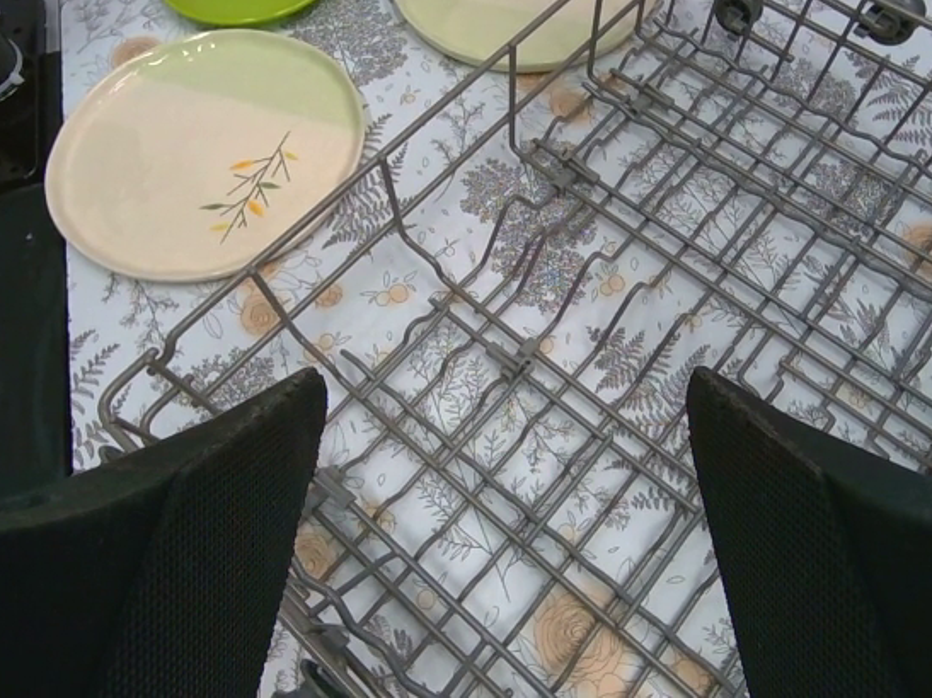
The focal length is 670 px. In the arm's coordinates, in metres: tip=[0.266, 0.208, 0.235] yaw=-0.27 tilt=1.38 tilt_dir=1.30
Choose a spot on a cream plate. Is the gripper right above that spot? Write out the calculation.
Cream plate: at (212, 140)
Spot straight below the gripper: (510, 537)
Offset right in the picture ≈ -0.205 m
Offset up in the picture ≈ 0.256 m
Picture right, in the arm's axes = (cos(yaw), sin(yaw)) = (cos(-0.27), sin(-0.27)) = (0.964, -0.267)
Picture up, in the arm's axes = (-sin(yaw), cos(yaw)) = (0.267, 0.964)
Move = offset right × picture right + offset up × picture up = -0.205 × (0.964, -0.267) + 0.256 × (0.267, 0.964) = (-0.129, 0.302) m
Target = tip + move = (0.266, 0.208) + (-0.129, 0.302) = (0.137, 0.510) m
Length of the move = √((-0.129)² + 0.302²) = 0.328 m
Lined up (within 0.02 m)? 0.328 ≥ 0.02, so no
